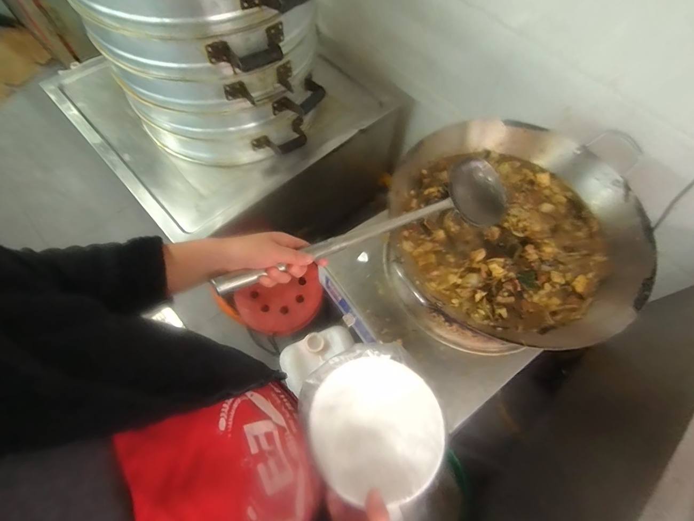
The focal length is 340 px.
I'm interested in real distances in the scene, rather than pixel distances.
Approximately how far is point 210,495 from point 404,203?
57.1 centimetres

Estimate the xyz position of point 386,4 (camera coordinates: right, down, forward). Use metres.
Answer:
(0.140, -0.911, 1.198)

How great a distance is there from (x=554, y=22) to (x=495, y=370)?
91.7cm

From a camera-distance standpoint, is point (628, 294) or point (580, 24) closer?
point (628, 294)

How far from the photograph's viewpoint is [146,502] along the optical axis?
196 mm

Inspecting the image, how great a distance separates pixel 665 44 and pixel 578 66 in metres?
0.19

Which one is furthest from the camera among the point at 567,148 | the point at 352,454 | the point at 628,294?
the point at 567,148

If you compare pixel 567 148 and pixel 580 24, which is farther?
pixel 580 24

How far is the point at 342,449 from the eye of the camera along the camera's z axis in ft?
1.42

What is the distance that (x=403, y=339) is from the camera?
754 millimetres

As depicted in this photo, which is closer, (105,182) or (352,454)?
(352,454)

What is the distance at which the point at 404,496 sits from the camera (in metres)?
0.38

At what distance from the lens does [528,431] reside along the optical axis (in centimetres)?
105.5

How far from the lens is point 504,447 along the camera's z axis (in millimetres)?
1069

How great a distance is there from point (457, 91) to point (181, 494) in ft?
4.34

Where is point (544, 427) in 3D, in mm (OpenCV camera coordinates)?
(598, 504, 1017)

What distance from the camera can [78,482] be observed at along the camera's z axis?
17.9 centimetres

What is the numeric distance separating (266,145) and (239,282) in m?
0.75

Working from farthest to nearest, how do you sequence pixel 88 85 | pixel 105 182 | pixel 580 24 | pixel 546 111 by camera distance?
pixel 105 182 > pixel 88 85 > pixel 546 111 > pixel 580 24

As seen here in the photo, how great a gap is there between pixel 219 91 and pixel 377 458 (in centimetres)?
93.2

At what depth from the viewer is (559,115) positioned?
100.3 centimetres

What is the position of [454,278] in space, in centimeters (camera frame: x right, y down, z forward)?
(20.2, 3.5, 63.3)

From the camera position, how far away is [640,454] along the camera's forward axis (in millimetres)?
660
